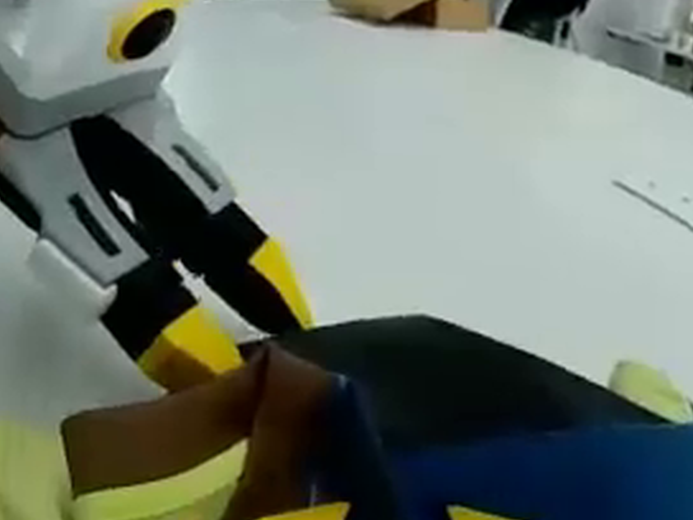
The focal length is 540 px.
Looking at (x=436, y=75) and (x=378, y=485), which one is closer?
(x=378, y=485)

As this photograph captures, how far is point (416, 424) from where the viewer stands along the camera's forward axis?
0.139 m

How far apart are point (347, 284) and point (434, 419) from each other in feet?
0.463

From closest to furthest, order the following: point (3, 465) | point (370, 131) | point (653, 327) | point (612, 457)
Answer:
point (612, 457)
point (3, 465)
point (653, 327)
point (370, 131)

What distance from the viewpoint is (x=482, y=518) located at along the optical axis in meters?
0.101

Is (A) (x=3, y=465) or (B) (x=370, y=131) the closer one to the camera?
(A) (x=3, y=465)

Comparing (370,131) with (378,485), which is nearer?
(378,485)

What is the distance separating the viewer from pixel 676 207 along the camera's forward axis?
1.280 ft

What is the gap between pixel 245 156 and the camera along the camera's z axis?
1.364 feet

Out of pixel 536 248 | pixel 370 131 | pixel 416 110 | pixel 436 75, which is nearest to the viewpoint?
pixel 536 248

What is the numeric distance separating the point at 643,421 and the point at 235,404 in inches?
4.35

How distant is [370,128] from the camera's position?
1.607 ft

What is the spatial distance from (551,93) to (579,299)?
510 millimetres

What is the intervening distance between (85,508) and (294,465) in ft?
0.184

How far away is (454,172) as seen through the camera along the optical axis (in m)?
0.415

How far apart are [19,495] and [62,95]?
12.1 cm

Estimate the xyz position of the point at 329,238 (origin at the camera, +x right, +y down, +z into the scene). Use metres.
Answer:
(-0.010, -0.012, 0.315)

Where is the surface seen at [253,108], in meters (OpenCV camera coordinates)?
(-0.096, -0.153, 0.529)

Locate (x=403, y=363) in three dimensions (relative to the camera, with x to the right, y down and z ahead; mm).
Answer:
(18, 33, 170)

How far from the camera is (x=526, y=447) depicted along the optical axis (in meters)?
0.120

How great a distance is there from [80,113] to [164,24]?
0.043 metres

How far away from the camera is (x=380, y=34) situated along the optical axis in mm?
1000

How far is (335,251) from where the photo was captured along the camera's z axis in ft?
0.998
